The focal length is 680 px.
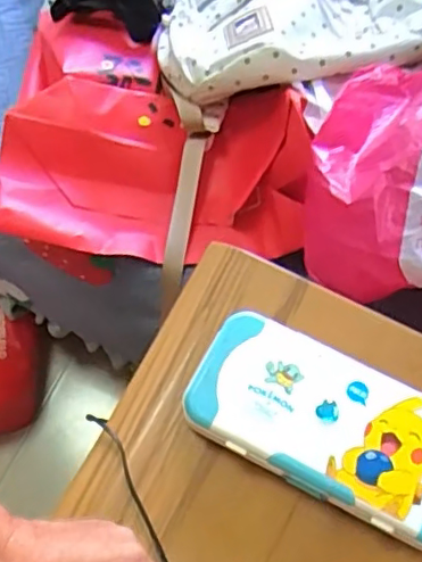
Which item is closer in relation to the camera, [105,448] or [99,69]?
[105,448]

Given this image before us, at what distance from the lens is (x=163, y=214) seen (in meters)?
0.866

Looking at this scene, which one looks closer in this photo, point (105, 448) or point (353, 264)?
point (105, 448)

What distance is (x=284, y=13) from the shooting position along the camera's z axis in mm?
833

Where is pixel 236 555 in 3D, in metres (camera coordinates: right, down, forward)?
(0.018, 0.197, 0.468)

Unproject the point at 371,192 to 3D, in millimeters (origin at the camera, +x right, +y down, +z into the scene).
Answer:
(150, -80, 651)

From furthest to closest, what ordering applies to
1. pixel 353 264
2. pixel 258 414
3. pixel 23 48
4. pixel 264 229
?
pixel 23 48 → pixel 264 229 → pixel 353 264 → pixel 258 414

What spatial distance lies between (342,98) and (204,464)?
433 millimetres

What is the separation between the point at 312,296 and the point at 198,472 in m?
0.168

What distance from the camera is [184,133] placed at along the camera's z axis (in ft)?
2.817

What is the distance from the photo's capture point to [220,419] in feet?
1.518

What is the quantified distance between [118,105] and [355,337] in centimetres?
48.6

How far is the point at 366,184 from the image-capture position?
2.162 feet

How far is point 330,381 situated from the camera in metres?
0.474

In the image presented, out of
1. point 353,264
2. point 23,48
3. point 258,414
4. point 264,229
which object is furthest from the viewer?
point 23,48

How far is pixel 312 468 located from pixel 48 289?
0.682 meters

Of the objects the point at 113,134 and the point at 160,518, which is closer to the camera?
the point at 160,518

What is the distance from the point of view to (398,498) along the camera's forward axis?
0.444 meters

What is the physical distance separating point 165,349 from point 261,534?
0.160 meters

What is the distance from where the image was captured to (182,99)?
0.844 meters

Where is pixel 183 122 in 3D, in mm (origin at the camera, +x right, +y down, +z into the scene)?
(-33, -189, 846)

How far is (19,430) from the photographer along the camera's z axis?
1.249 metres

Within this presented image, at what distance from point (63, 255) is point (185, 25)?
33.3 cm
